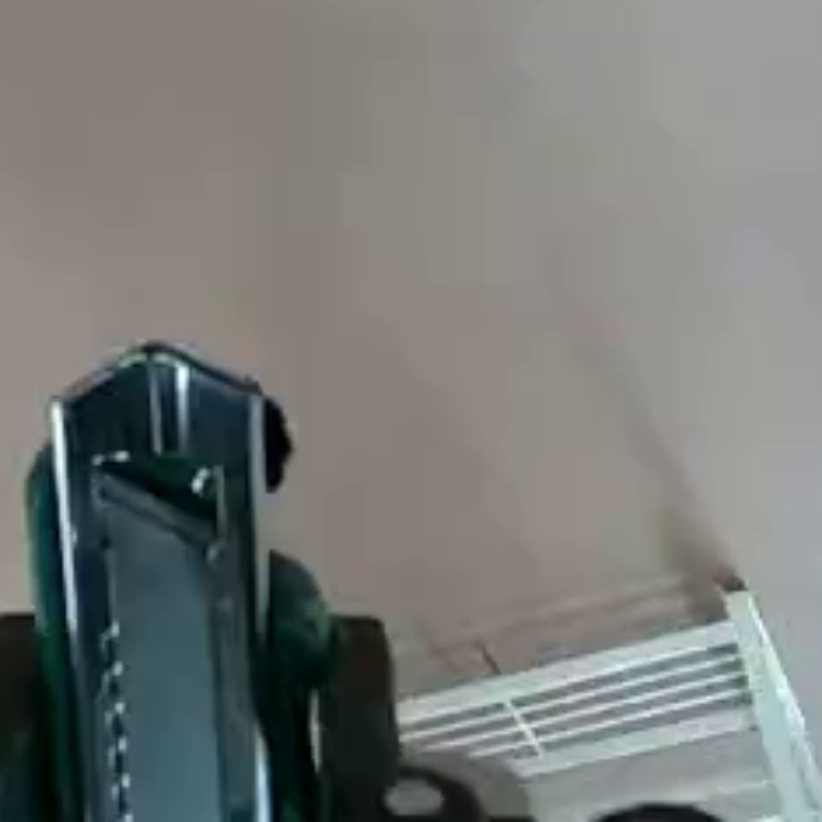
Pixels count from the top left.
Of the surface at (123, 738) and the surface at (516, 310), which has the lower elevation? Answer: the surface at (516, 310)
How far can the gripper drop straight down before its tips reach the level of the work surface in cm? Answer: about 35 cm
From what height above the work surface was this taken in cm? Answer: about 44 cm
